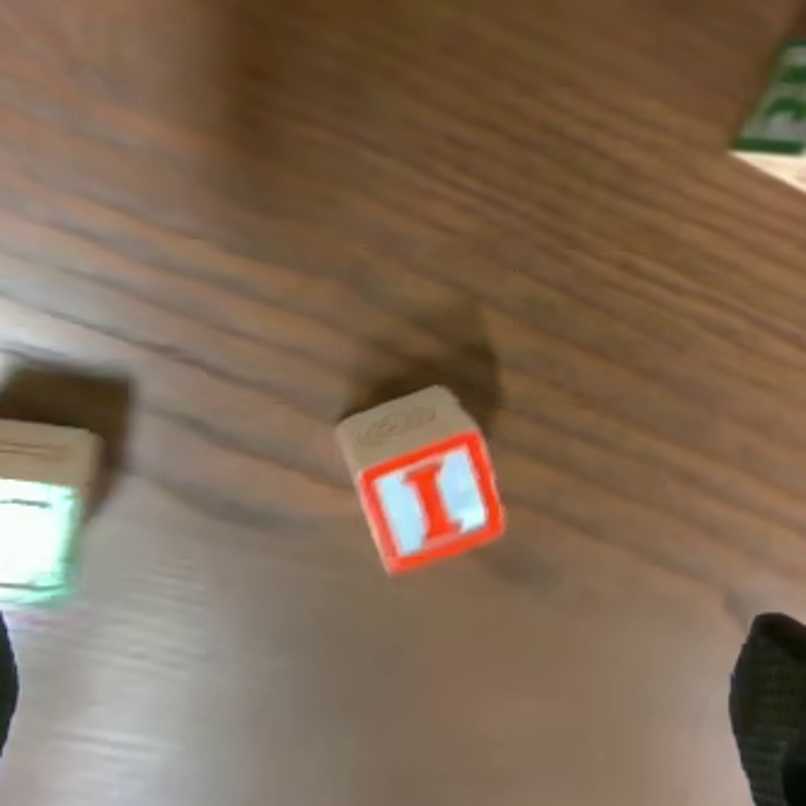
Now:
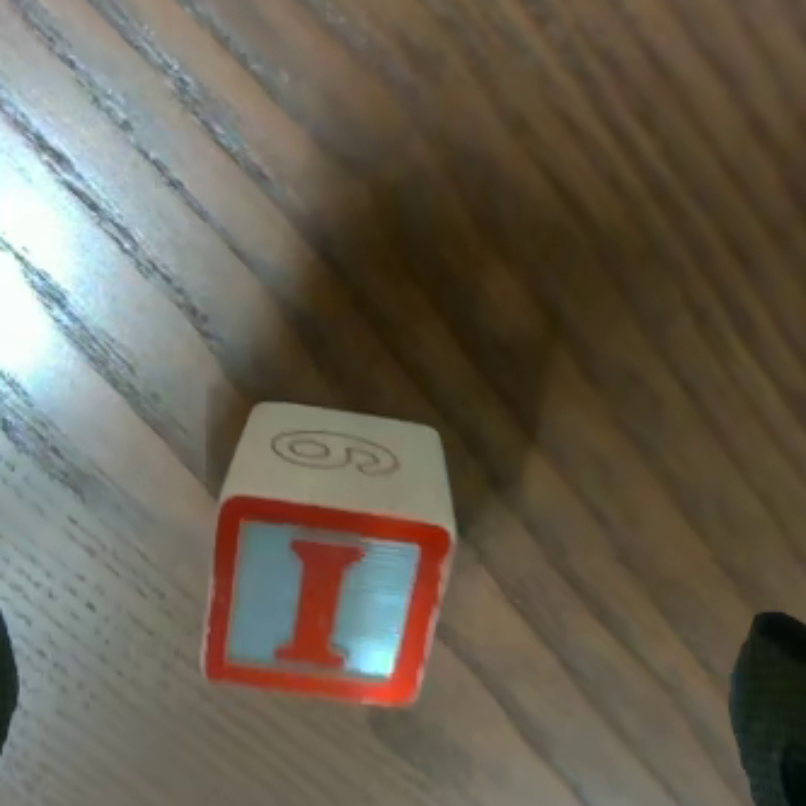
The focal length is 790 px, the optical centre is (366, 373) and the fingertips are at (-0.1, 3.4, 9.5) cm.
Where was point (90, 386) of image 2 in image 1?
[242, 464]
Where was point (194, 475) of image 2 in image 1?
[325, 482]
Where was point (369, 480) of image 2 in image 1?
[423, 428]
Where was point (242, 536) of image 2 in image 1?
[377, 488]
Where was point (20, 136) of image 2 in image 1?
[144, 348]
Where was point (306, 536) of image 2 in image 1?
[407, 472]
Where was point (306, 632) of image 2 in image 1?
[433, 521]
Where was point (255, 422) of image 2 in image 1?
[345, 433]
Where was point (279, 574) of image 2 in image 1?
[405, 498]
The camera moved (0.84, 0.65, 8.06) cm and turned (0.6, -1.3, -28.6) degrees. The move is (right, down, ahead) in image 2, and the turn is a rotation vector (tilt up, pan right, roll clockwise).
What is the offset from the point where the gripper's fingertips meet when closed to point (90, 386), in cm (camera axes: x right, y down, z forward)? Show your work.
Match in image 1: (242, 464)
Lens distortion: small
Without the rotation = (242, 464) rotated by (-0.6, 1.3, 28.6) degrees = (229, 406)
Parallax in x = 229 − 90 = 139 px
Pixels from centre = 229 − 366 = -137 px
Depth = (focal length × move right − pixels from centre × move ahead) ÷ parallax = (790 × 0.84 − (-137) × 8.06) ÷ 139 = (663.6 − (-1104.22)) ÷ 139 = 1767.82 ÷ 139 = 12.7 cm
Right of the camera = (x − centre x) × depth ÷ focal length = (90 − 366) × 12.7 ÷ 790 = -4.4 cm
Down from the camera = (y − centre y) × depth ÷ focal length = (386 − 373) × 12.7 ÷ 790 = 0.2 cm
Offset = (right, down, depth) − fingertips = (-4.4, 0.2, 12.7) − (-0.1, 3.4, 9.5) = (-4.3, -3.2, 3.2) cm
Between the fingers? no
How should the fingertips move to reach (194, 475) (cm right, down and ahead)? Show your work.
Match in image 1: (325, 482)
Lens distortion: small
Without the rotation = (325, 482) rotated by (-0.6, 1.3, 28.6) degrees = (293, 461)
Parallax in x = 293 − 194 = 99 px
Pixels from centre = 293 − 366 = -73 px
Depth = (focal length × move right − pixels from centre × move ahead) ÷ parallax = (790 × 0.84 − (-73) × 8.06) ÷ 99 = (663.6 − (-588.38)) ÷ 99 = 1251.98 ÷ 99 = 12.6 cm
Right of the camera = (x − centre x) × depth ÷ focal length = (194 − 366) × 12.6 ÷ 790 = -2.7 cm
Down from the camera = (y − centre y) × depth ÷ focal length = (475 − 373) × 12.6 ÷ 790 = 1.6 cm
Offset = (right, down, depth) − fingertips = (-2.7, 1.6, 12.6) − (-0.1, 3.4, 9.5) = (-2.6, -1.8, 3.1) cm
Between the fingers? no
